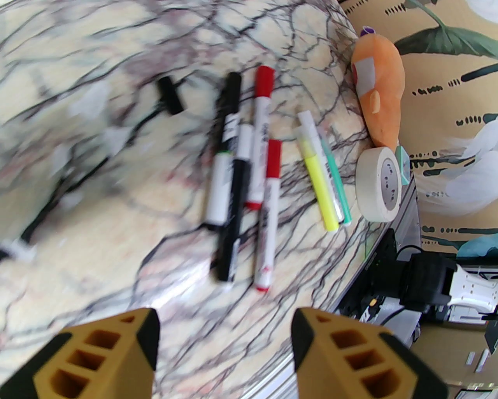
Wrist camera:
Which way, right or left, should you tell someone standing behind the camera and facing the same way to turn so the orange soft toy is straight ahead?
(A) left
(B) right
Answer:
B
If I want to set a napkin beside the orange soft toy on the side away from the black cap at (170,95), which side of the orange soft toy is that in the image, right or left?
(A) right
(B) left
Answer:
A
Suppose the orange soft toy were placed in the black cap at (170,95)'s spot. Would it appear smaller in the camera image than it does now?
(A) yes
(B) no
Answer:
B
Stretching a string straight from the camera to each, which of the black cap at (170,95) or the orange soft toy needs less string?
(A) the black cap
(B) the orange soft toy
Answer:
A
